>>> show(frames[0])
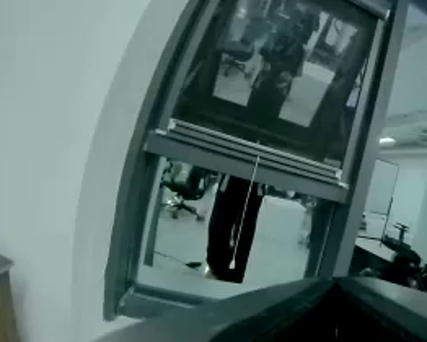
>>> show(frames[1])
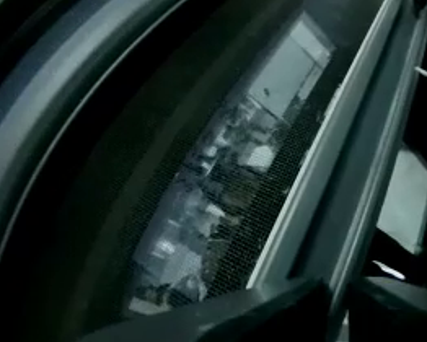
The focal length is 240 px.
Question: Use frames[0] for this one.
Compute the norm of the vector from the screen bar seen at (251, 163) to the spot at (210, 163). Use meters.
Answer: approximately 0.135 m

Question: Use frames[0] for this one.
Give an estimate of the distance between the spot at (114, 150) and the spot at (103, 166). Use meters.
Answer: approximately 0.061 m

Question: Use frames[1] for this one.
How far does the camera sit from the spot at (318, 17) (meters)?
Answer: approximately 0.161 m

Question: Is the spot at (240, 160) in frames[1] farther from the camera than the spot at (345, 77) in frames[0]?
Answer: no

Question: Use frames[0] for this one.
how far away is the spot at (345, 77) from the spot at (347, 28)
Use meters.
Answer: approximately 0.223 m

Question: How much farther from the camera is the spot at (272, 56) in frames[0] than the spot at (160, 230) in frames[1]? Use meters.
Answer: 0.684 m

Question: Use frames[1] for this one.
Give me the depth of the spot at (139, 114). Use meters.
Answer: approximately 0.178 m

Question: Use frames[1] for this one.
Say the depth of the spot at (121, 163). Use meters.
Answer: approximately 0.172 m

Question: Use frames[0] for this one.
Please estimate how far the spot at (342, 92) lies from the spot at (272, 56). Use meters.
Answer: approximately 0.302 m

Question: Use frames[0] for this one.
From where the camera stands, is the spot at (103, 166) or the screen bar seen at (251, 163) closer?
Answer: the spot at (103, 166)

